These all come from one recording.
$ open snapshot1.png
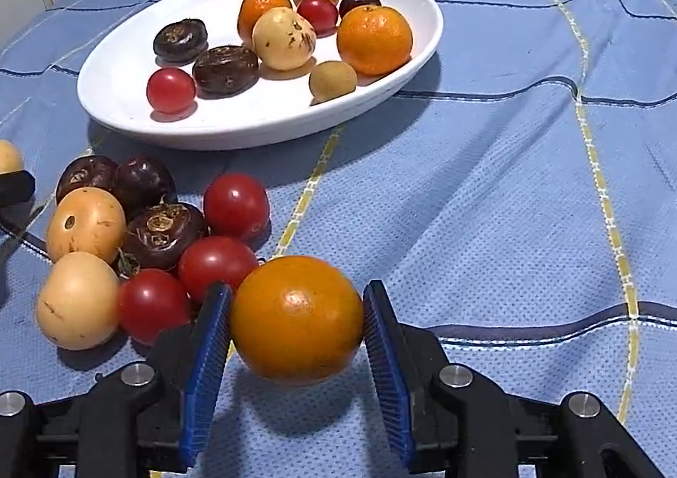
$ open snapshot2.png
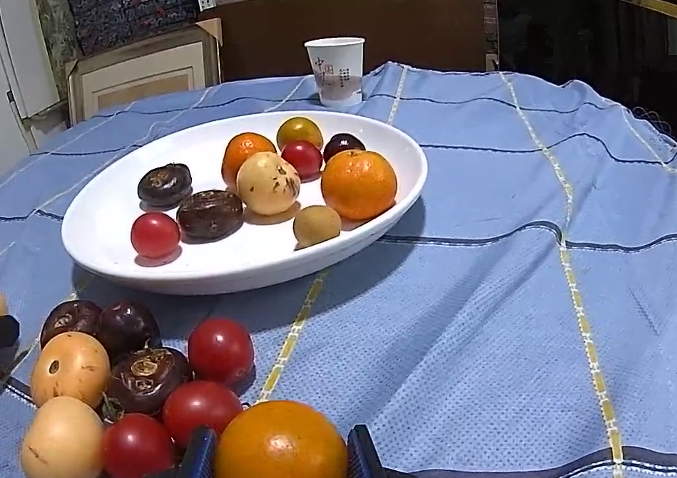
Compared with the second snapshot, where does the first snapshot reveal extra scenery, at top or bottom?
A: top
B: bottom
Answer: B
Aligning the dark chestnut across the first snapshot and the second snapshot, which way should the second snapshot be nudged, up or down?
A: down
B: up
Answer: B
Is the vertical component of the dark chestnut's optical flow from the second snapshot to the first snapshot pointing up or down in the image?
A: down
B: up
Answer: B
